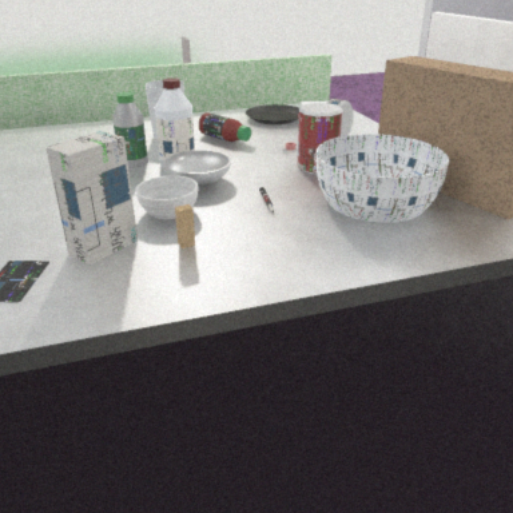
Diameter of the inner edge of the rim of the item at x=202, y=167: 10.8 centimetres
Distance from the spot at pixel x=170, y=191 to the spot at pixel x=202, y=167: 12.4 centimetres
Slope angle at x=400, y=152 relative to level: 82 degrees
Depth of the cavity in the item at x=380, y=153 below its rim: 7.5 centimetres
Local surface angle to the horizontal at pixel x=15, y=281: 0 degrees
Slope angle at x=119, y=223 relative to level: 90 degrees
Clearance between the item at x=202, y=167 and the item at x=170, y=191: 1.9 centimetres
